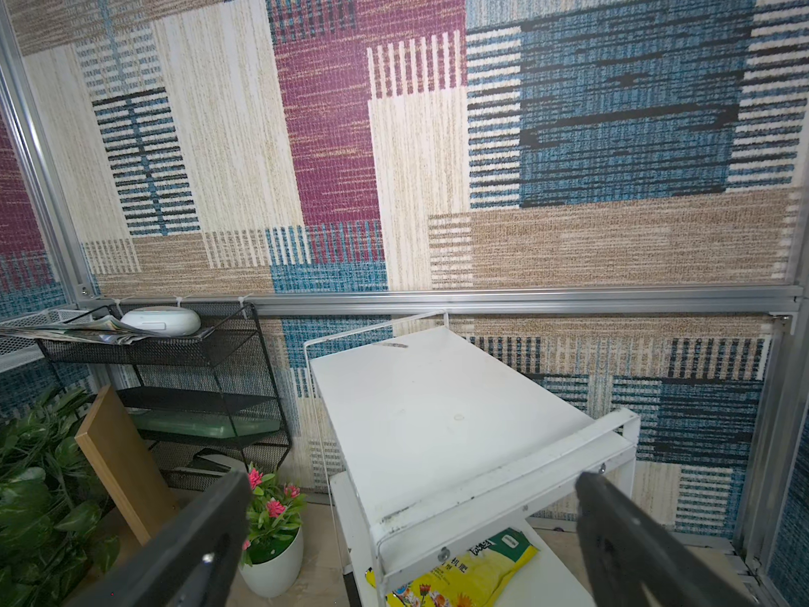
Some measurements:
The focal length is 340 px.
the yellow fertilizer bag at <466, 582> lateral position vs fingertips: 2 inches right.
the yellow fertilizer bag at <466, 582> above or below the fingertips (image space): Below.
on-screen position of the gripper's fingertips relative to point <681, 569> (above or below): Above.
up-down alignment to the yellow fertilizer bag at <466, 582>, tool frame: 11 inches down.
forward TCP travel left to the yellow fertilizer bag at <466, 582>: 5 inches.
